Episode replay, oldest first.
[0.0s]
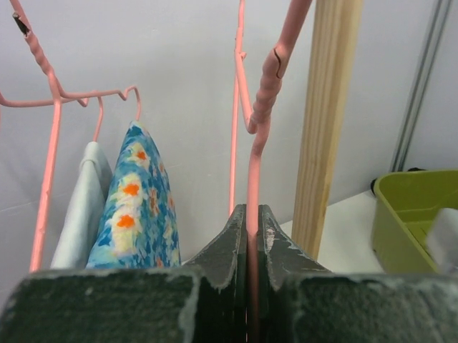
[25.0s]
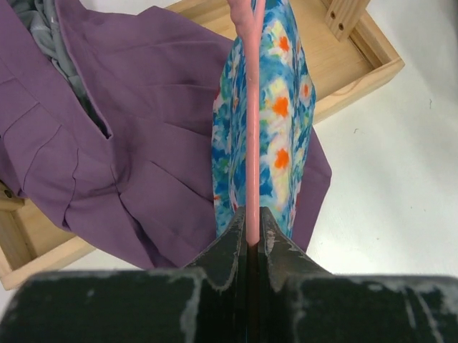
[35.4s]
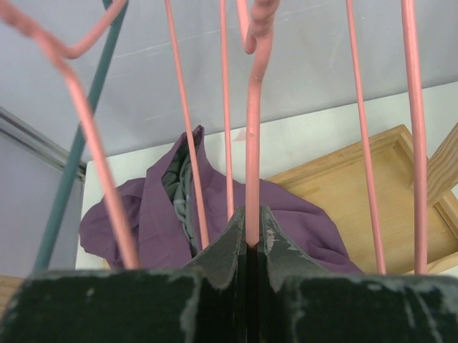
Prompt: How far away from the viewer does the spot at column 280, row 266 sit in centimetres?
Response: It's roughly 7.6 centimeters from the lens.

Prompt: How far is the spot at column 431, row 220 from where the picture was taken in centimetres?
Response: About 47.1 centimeters.

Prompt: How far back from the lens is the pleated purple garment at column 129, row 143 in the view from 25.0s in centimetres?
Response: Approximately 38.4 centimeters.

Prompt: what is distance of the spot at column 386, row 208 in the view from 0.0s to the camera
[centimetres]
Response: About 56.7 centimeters from the camera.

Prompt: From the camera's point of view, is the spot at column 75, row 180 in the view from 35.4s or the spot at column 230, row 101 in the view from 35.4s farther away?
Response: Probably the spot at column 75, row 180 in the view from 35.4s.

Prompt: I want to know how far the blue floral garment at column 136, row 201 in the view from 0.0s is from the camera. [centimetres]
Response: Depth: 28.7 centimeters.

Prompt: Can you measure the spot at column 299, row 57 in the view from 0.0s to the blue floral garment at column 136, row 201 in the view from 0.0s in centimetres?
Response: 45.3 centimeters or so.

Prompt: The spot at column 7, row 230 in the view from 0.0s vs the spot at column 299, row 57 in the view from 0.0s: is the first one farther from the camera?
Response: No

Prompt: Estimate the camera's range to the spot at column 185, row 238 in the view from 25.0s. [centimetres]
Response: Its depth is about 37.6 centimeters.

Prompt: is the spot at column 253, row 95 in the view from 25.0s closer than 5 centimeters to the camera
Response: No

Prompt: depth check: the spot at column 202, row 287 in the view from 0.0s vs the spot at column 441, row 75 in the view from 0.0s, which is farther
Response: The more distant is the spot at column 441, row 75 in the view from 0.0s.

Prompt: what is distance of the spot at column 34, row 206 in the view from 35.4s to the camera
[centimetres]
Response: Around 60.2 centimeters.

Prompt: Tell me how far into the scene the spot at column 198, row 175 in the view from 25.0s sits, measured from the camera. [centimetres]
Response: Looks like 37.0 centimeters.

